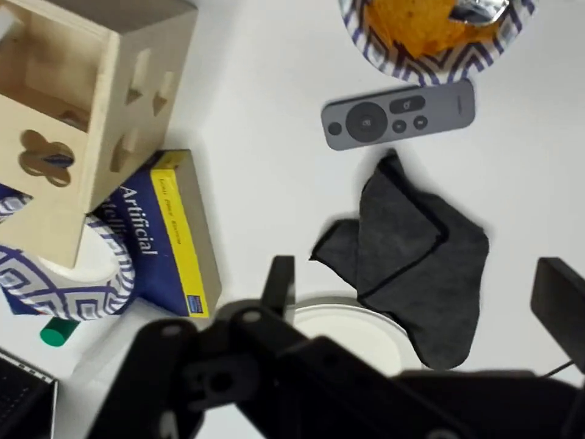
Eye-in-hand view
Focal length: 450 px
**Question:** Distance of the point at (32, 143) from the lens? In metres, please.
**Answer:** 0.348 m.

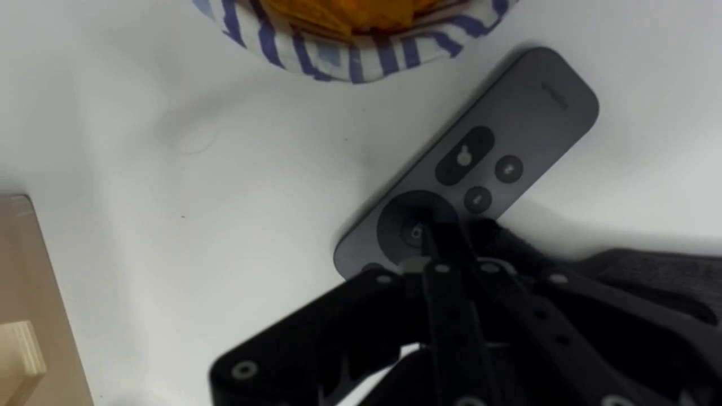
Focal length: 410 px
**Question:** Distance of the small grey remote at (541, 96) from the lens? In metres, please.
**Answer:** 0.187 m.

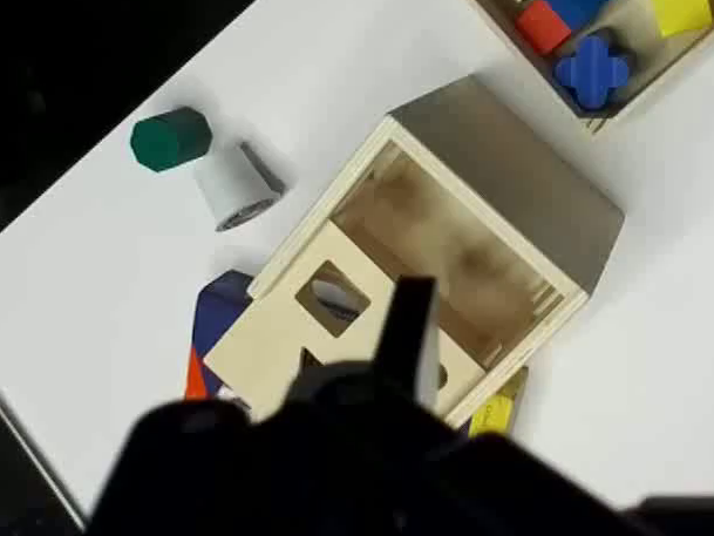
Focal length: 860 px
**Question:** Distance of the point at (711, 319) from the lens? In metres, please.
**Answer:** 0.540 m.

